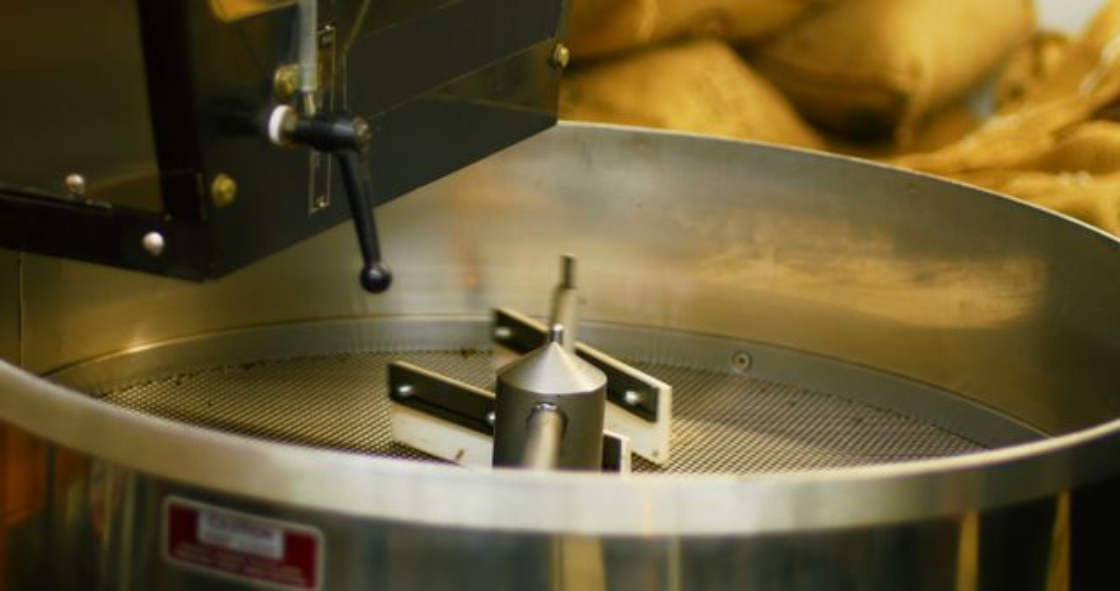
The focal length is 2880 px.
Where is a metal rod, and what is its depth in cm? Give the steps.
Location: (566, 305)
Edge pixels: (566, 256), (569, 352)
Apparent size = sqrt((569 - 566)^2 + (352 - 256)^2) = 96 px
Physical size: about 9.7 cm
Distance from the camera = focal length * physical size / apparent size = 2880 * 9.7 / 96 = 291.0 cm
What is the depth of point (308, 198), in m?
2.556
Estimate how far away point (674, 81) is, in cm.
425.3
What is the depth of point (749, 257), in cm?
322.3
